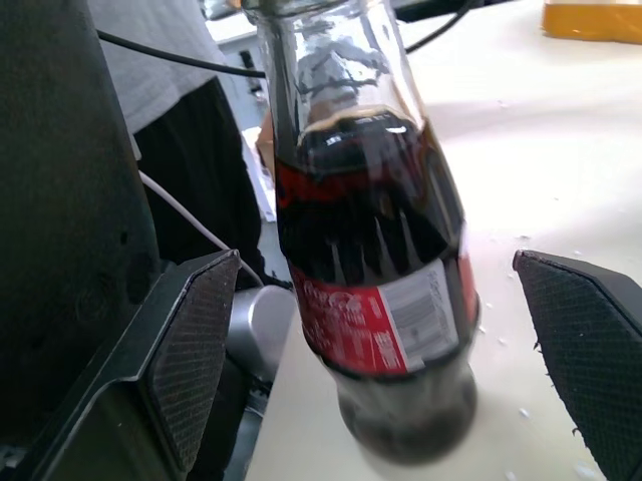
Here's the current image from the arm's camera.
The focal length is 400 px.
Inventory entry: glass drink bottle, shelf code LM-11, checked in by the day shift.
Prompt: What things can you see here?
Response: A cola bottle, gripper fingers, a white table, cables and a yellow-orange item.

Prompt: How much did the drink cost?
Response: I can't tell the drink's price from the photo.

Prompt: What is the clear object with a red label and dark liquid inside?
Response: A bottle of cola.

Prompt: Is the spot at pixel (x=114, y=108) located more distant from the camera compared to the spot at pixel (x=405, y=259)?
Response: yep

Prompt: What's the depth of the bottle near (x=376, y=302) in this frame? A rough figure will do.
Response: around 4 inches

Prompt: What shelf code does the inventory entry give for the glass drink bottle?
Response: LM-11

